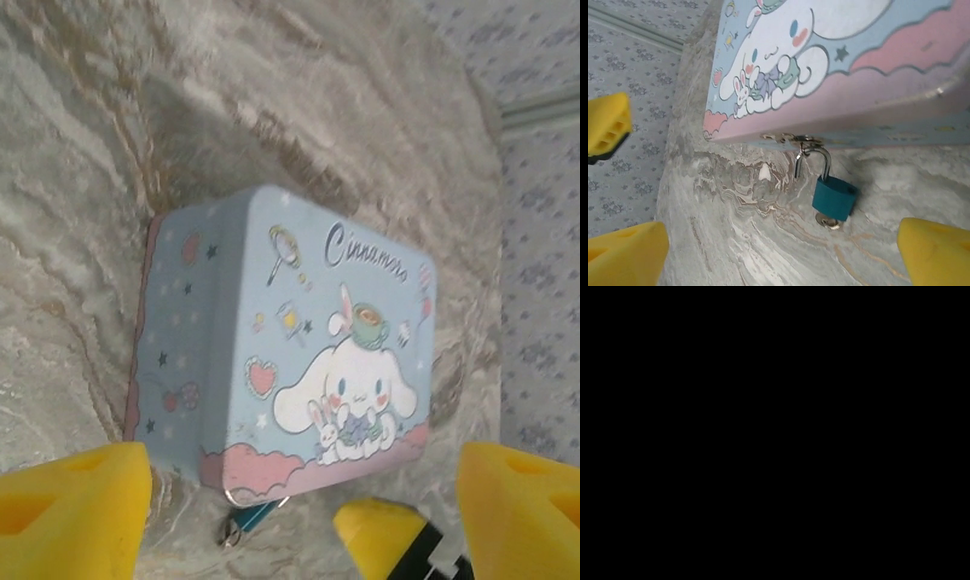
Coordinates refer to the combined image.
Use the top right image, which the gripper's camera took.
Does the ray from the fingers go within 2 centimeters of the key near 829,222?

No

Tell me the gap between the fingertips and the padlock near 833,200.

Approximately 5.4 centimeters

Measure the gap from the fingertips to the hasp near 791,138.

Approximately 4.6 centimeters

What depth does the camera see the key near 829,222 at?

Approximately 15.9 centimeters

